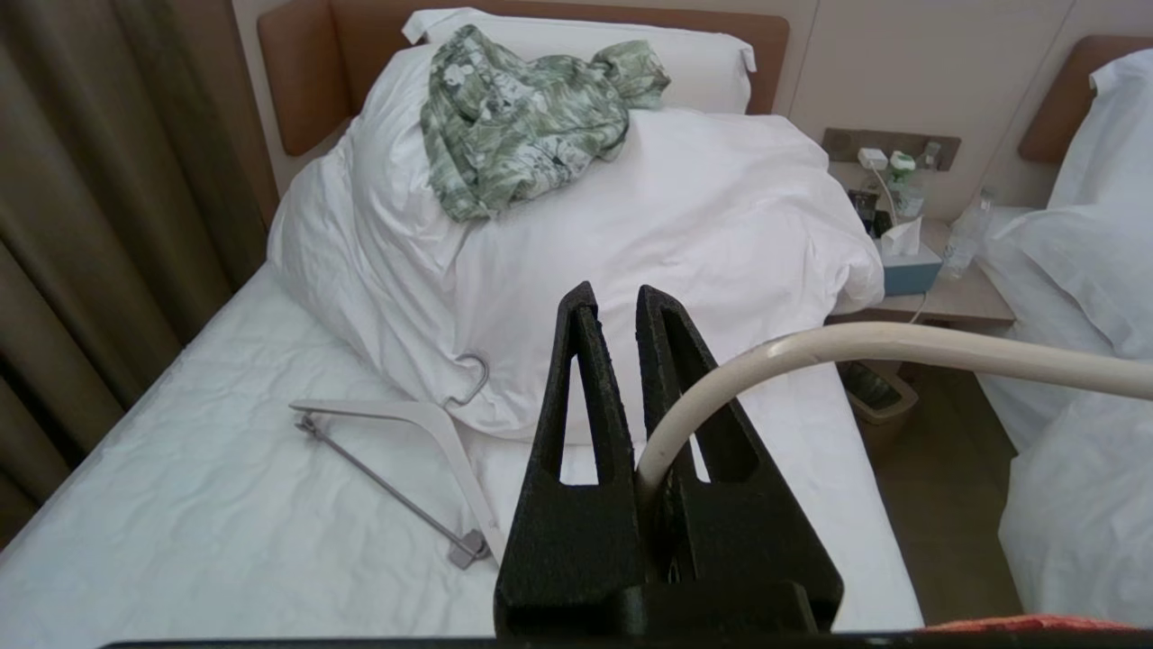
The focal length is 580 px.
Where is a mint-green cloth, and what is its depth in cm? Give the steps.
Pixel: (523, 118)
Edge pixels: (420, 119), (624, 138)
Span in pixels = √((624 - 420)² + (138 - 119)²) = 205 px
True span ≈ 30.8 cm
Depth = focal length × true span / span in pixels = 580 × 30.8 / 205 = 87.1 cm
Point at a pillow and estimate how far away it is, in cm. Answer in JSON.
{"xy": [631, 234], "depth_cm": 86.5}
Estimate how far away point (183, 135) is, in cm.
159.2
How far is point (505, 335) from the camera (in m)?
0.872
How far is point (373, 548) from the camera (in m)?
0.773
